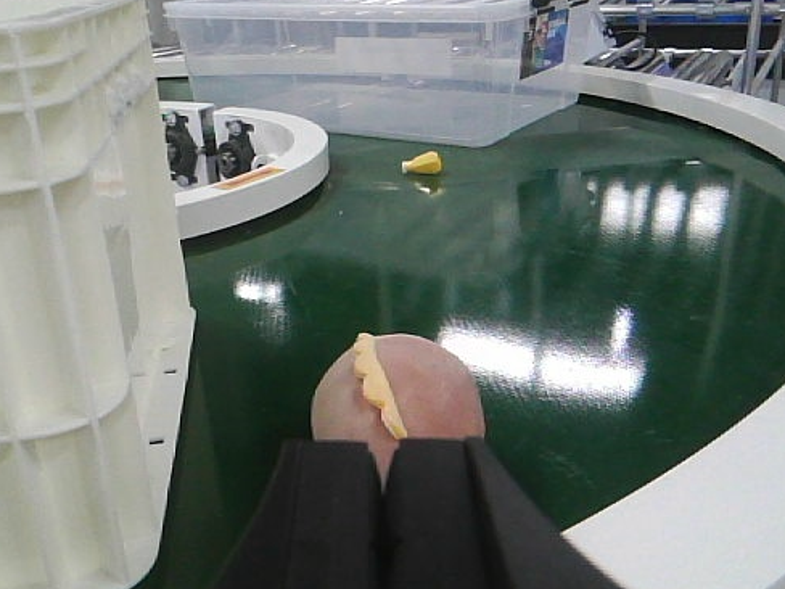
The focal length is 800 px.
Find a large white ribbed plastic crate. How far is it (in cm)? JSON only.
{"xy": [447, 65], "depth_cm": 104.4}
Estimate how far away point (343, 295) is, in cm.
57.6
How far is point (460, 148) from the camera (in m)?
1.037
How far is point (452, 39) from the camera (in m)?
1.024
